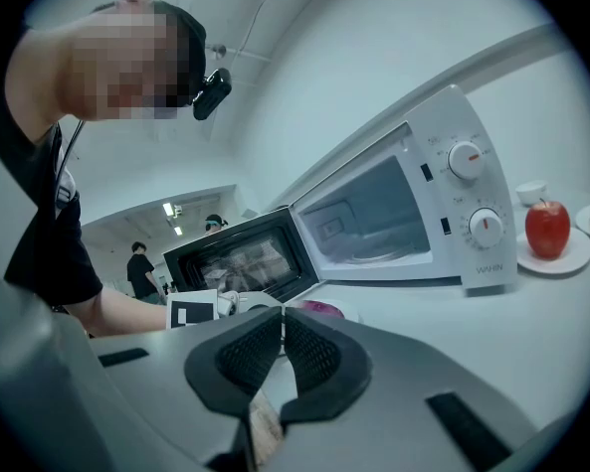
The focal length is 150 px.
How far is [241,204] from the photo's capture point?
2618 millimetres

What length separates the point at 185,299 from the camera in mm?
146

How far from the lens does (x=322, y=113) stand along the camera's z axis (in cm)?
116.4

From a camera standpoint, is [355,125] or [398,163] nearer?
[398,163]

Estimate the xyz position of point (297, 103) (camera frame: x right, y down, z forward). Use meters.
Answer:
(0.047, -1.393, 1.286)

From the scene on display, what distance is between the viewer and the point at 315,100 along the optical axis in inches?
45.07

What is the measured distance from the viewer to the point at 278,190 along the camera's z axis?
204.8 cm

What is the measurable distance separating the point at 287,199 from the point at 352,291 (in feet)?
6.56

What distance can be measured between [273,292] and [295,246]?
13.9 cm

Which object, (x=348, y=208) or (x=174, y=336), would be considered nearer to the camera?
(x=174, y=336)

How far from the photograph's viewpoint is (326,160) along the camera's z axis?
142.8 cm

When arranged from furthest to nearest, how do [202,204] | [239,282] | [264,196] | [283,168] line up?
[202,204] → [264,196] → [283,168] → [239,282]

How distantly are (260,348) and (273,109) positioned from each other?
2224 millimetres

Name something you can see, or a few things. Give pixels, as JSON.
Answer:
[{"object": "saucer", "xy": [577, 262]}, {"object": "red apple", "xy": [546, 230]}]

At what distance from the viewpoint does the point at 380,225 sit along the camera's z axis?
505mm

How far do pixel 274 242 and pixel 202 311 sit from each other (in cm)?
27.0

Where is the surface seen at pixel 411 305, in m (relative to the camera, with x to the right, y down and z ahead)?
(0.188, 0.111, 0.196)

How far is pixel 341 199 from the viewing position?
1.766ft
